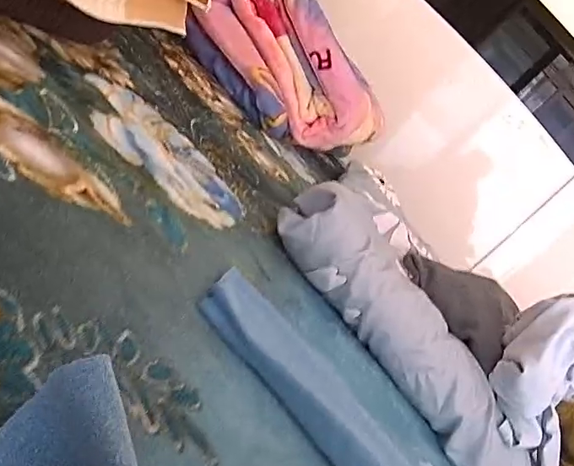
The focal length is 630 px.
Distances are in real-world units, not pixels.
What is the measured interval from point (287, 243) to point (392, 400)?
17.6 cm

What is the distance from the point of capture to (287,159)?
3.503 ft

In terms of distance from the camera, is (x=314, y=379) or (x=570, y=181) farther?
(x=570, y=181)

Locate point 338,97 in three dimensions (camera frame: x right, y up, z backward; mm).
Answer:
(98, 246, -1127)

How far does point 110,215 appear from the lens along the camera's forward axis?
37.9cm

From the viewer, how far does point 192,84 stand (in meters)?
0.90

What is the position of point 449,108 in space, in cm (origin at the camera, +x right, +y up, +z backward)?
(51.0, 39.5, -189.4)

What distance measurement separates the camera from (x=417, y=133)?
191.7 centimetres

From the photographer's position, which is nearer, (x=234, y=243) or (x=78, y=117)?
(x=78, y=117)

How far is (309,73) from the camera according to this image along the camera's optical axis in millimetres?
1120

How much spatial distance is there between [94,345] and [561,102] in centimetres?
190.9

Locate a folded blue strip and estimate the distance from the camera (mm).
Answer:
(312, 389), 380 mm

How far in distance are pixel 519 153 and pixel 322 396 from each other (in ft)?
5.55

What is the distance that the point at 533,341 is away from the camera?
594 mm

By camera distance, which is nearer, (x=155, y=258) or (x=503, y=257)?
(x=155, y=258)

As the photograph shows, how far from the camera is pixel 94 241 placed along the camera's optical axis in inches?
13.28

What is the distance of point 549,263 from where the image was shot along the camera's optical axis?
190.0 cm

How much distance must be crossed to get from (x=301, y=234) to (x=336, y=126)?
0.57 metres
